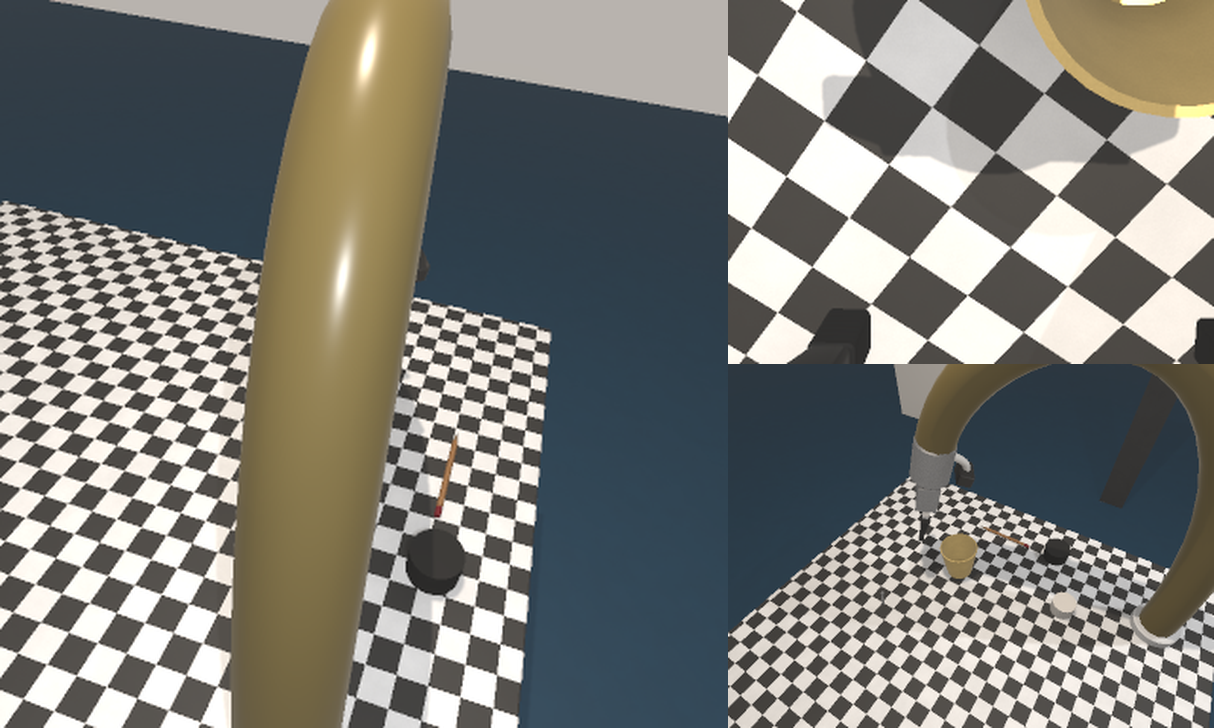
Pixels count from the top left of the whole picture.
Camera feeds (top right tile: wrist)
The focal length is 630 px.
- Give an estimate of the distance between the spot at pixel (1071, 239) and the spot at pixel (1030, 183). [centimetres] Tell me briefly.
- About 3.0 centimeters, straight-line.
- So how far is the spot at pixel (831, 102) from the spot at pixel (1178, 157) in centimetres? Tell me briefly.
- It comes to 13.2 centimeters.
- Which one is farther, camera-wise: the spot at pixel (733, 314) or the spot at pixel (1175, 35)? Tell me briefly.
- The spot at pixel (733, 314) is deeper.
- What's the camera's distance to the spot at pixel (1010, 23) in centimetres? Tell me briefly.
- 22.1 centimeters, roughly.
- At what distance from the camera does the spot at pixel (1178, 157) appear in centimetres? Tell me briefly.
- Looks like 23.8 centimeters.
